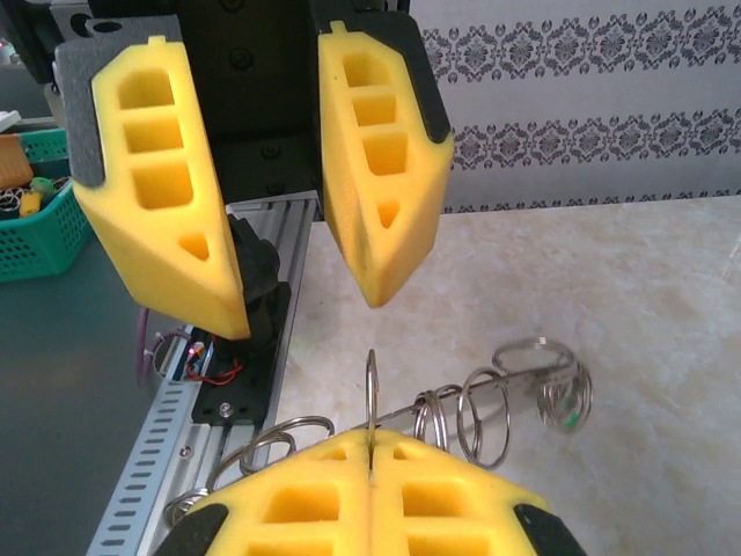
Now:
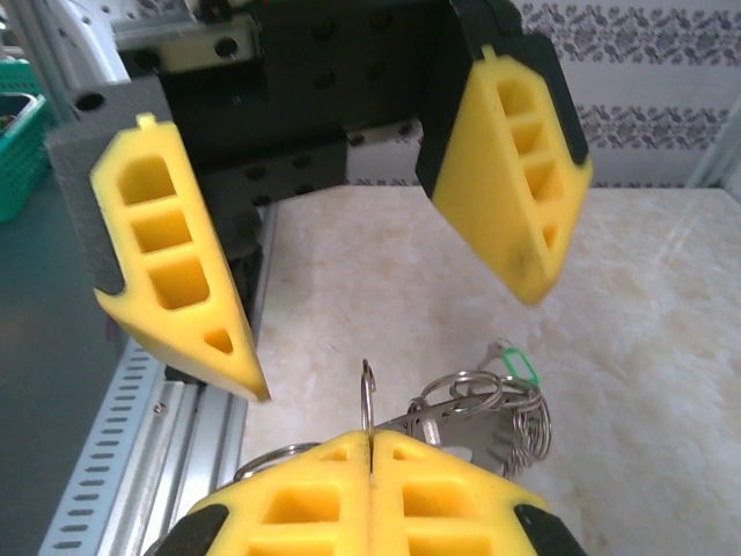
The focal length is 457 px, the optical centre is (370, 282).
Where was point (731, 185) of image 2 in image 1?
out of view
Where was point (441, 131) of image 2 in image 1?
moved
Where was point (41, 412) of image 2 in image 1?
[78, 456]
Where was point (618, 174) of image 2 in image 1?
[666, 184]
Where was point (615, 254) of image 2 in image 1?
[663, 272]
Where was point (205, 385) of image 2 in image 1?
[230, 426]
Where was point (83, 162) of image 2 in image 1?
moved
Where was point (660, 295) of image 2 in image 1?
[718, 315]
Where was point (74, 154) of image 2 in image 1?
moved
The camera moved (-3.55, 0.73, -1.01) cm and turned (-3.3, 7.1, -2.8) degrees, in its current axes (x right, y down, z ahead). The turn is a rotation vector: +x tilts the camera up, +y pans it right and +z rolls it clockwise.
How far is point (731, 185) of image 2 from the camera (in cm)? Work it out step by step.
Same point in image 1: out of view, so can't triangulate
Estimated depth: about 74.7 cm
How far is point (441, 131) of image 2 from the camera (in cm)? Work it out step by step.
Same point in image 1: it moved, so can't triangulate
Estimated depth: about 14.4 cm
